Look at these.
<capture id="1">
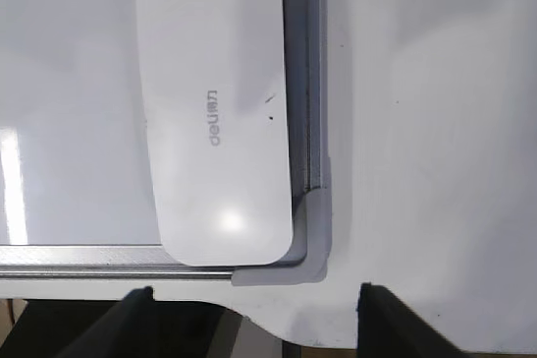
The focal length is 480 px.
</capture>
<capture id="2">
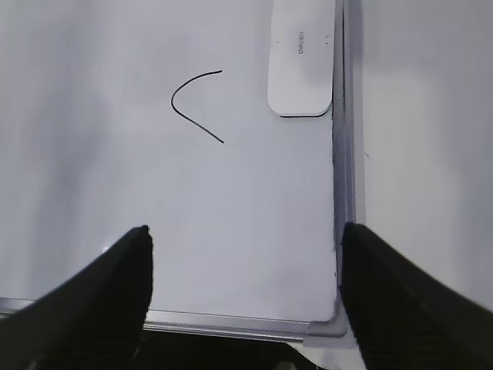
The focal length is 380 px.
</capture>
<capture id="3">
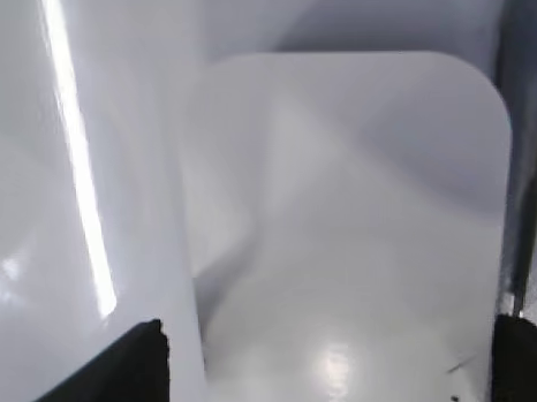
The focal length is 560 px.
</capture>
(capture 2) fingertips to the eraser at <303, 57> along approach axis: 280 mm
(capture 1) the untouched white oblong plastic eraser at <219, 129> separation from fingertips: 105 mm
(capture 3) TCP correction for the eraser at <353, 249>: right 5 mm, up 27 mm
